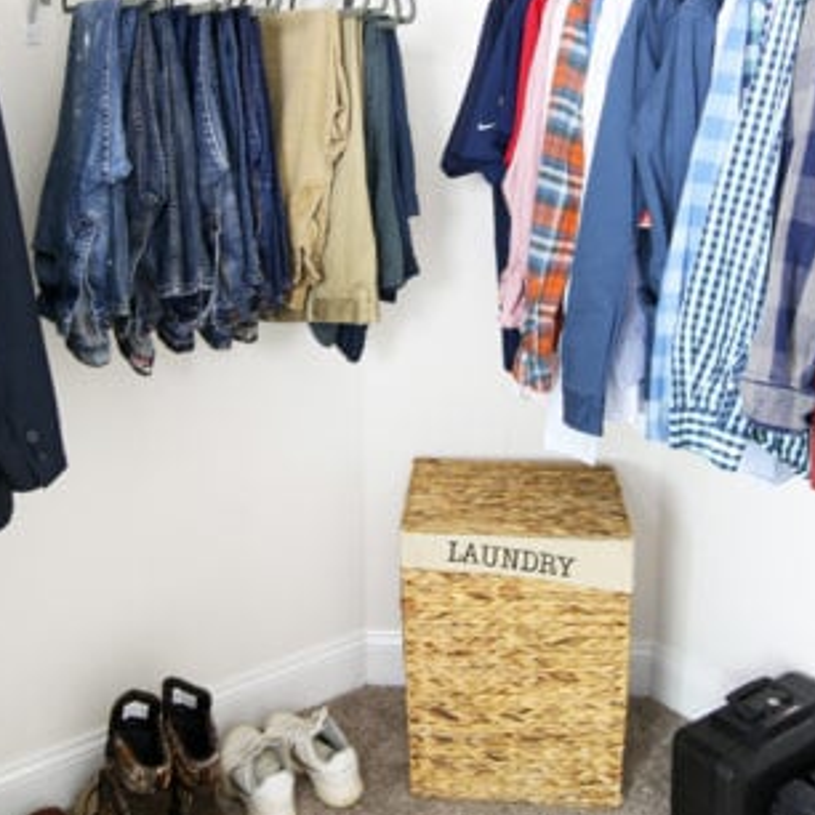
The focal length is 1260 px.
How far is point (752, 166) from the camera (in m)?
1.65
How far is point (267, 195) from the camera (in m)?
2.07
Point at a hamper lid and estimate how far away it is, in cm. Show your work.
Location: (515, 499)
Opposite edges: (408, 494), (627, 510)
Size in pixels = sqrt((627 - 408)^2 + (510 - 494)^2) = 220 px
Real size: about 41.6 cm
Distance from the camera = focal length * real size / size in pixels = 1260 * 41.6 / 220 = 238.3 cm
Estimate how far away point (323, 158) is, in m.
2.10
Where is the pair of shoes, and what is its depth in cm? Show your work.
Location: (283, 760)
Opposite edges: (227, 776), (355, 755)
Size in pixels = sqrt((355 - 227)^2 + (776 - 755)^2) = 130 px
Real size: about 23.9 cm
Distance from the camera = focal length * real size / size in pixels = 1260 * 23.9 / 130 = 231.6 cm
